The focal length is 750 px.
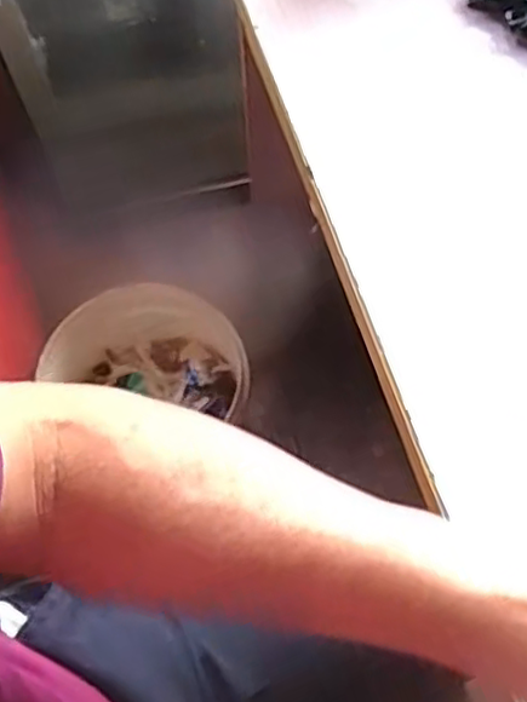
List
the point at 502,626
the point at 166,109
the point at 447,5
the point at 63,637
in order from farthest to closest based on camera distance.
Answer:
1. the point at 166,109
2. the point at 447,5
3. the point at 63,637
4. the point at 502,626

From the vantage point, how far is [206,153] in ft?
5.098

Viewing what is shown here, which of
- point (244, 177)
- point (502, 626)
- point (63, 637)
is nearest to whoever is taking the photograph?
point (502, 626)

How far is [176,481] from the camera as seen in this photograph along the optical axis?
1.058ft

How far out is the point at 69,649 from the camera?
18.37 inches

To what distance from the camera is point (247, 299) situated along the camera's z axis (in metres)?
1.401

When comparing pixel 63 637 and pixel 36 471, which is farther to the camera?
pixel 63 637

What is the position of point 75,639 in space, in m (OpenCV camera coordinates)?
(-0.108, 0.164, 0.472)

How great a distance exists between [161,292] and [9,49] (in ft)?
1.804

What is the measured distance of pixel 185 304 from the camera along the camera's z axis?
1.140 meters

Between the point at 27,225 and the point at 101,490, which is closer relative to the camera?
the point at 101,490

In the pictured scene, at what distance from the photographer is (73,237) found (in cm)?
136.4

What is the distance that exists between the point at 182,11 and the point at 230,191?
33.6cm

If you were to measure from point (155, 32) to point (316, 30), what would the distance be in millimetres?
916

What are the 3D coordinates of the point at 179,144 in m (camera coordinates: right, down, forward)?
(-0.176, -0.435, 1.533)

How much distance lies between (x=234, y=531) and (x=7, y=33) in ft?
3.827

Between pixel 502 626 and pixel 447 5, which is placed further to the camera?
pixel 447 5

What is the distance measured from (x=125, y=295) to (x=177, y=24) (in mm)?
556

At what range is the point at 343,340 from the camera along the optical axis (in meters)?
1.359

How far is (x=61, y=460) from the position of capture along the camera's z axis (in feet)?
1.078

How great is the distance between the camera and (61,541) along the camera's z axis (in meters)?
0.333

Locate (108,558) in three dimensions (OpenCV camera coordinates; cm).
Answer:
(-6.5, 8.6, 33.7)

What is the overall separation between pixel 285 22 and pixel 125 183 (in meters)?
1.136
